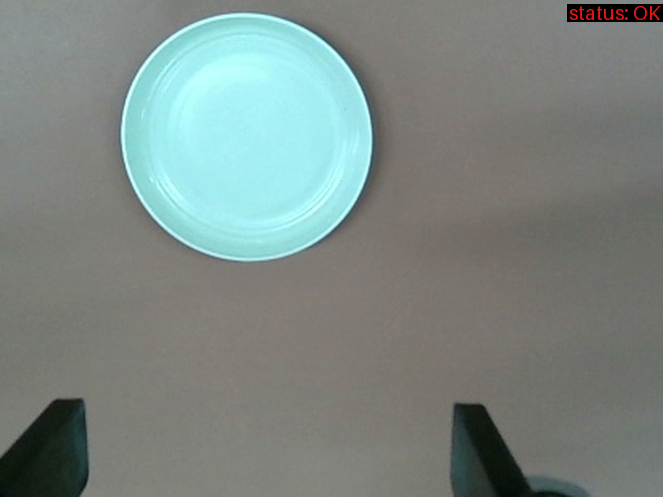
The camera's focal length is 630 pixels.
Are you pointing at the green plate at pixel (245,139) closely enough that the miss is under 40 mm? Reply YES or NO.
NO.
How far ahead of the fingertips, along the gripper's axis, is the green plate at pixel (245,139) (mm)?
360 mm.
